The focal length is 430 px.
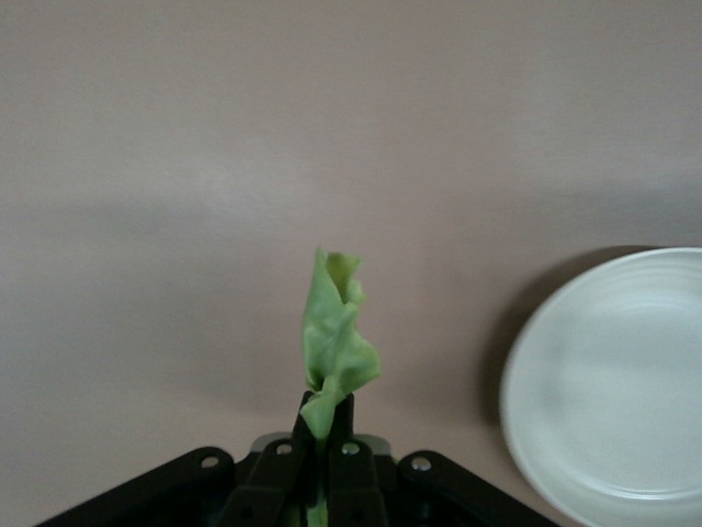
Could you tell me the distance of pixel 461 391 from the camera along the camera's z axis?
310mm

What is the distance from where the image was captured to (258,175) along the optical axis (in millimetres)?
306

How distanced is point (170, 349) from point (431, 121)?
0.264 metres

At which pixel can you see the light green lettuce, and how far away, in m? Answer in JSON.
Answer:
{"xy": [335, 351], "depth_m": 0.145}

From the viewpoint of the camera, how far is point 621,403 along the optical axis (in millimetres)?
286

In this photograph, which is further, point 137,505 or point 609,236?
point 609,236

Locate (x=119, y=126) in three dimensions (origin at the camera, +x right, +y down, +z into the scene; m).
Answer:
(-0.176, -0.106, 0.316)

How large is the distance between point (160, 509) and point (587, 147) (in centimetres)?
29.2

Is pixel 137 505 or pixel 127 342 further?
pixel 127 342

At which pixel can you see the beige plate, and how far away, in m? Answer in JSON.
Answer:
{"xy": [614, 385], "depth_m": 0.286}

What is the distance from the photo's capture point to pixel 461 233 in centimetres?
29.2

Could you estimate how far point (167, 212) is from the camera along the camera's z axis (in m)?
0.321

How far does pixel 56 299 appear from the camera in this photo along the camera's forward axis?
348 mm

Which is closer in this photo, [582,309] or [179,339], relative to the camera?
[582,309]

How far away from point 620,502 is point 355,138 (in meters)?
0.310

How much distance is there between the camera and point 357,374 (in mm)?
144

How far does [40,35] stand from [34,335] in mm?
237

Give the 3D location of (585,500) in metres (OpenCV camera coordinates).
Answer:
(0.159, 0.160, 0.290)

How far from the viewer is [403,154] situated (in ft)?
0.947
